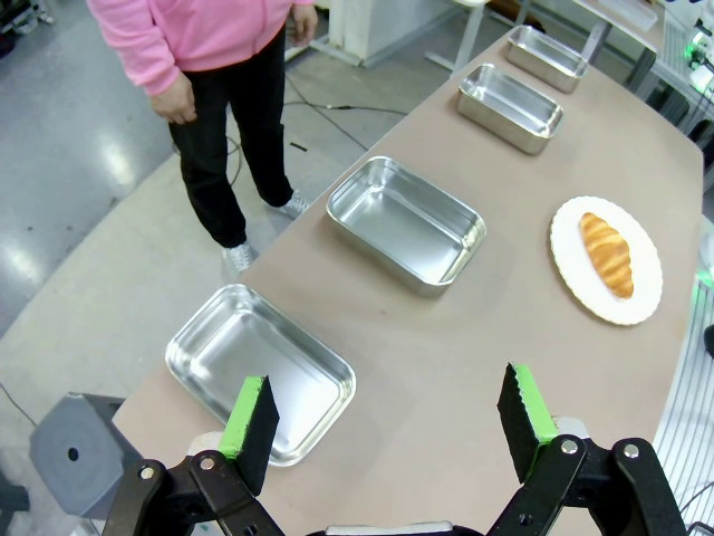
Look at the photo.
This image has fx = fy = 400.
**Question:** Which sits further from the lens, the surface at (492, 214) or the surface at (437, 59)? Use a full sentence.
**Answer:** As for the surface at (437, 59) and the surface at (492, 214), the farther away is the surface at (437, 59).

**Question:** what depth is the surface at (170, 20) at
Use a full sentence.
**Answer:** Measured from the camera, the surface at (170, 20) is 58.1 centimetres away.

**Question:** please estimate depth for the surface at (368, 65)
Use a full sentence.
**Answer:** The camera sees the surface at (368, 65) at a depth of 210.2 centimetres.

